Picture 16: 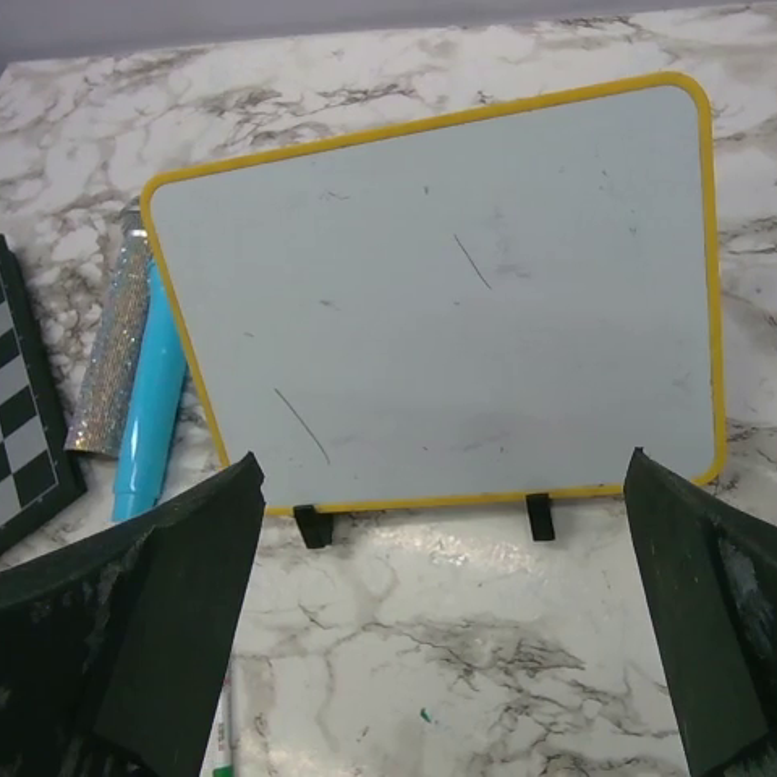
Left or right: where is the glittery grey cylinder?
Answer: left
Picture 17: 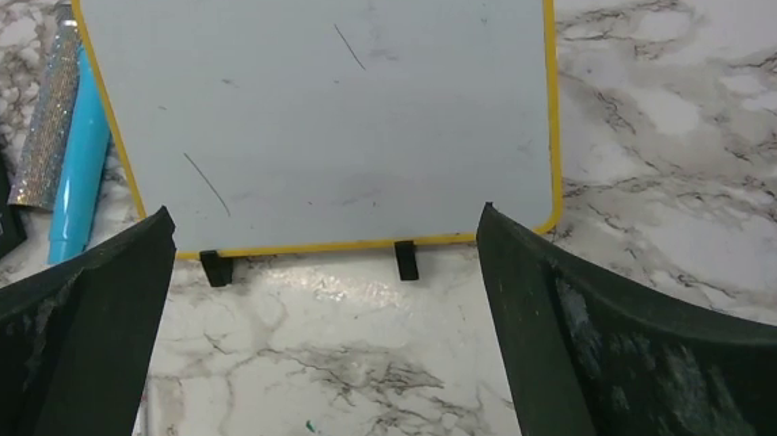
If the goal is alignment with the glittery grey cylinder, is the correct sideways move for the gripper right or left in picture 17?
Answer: left
